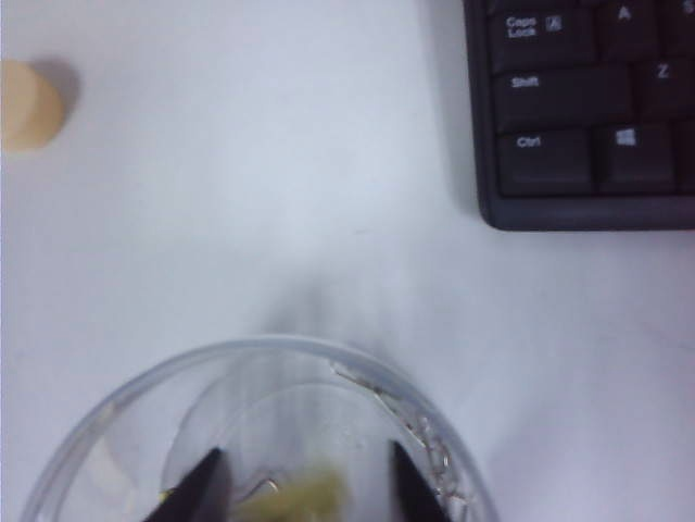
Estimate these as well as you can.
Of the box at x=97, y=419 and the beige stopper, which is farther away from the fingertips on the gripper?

beige stopper

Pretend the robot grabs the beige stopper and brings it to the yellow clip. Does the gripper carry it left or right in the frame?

right

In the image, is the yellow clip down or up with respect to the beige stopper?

down

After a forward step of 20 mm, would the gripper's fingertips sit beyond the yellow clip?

No

